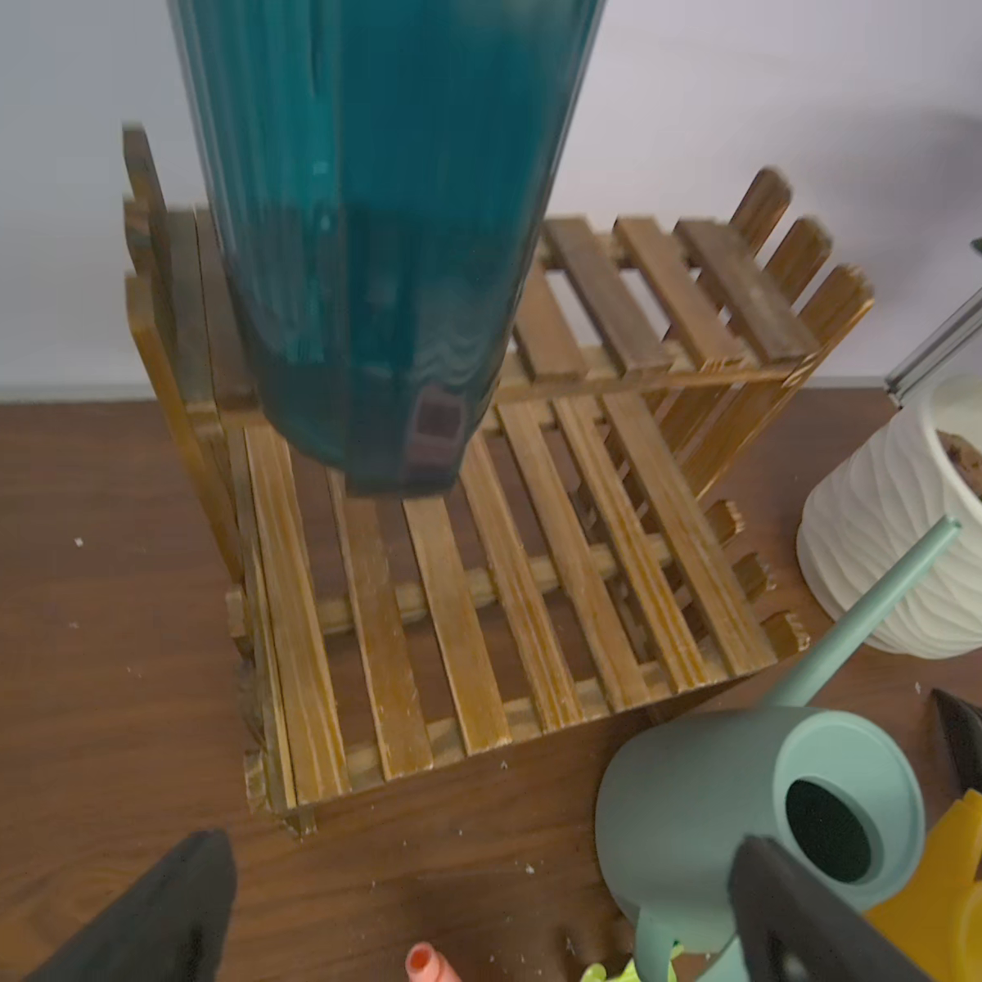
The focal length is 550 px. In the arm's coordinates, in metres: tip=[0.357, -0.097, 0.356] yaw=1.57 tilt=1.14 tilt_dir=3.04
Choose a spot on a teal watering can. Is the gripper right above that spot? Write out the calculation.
Teal watering can: pixel (789, 772)
Spot straight below the gripper: (371, 929)
Gap right in the picture ≈ 0.207 m
Gap up in the picture ≈ 0.058 m
Picture right, in the arm's axes = (cos(yaw), sin(yaw)) = (cos(1.57), sin(1.57)) = (0.001, 1.000)
Picture up, in the arm's axes = (-sin(yaw), cos(yaw)) = (-1.000, 0.001)
Move = gap right · picture right + gap up · picture up = 0.207 · (0.001, 1.000) + 0.058 · (-1.000, 0.001) = (-0.058, 0.207) m
Target = tip + move = (0.357, -0.097) + (-0.058, 0.207) = (0.299, 0.110) m
Distance to move = √((-0.058)² + 0.207²) = 0.215 m
Lined up (within 0.02 m)? 0.215 ≥ 0.02, so no
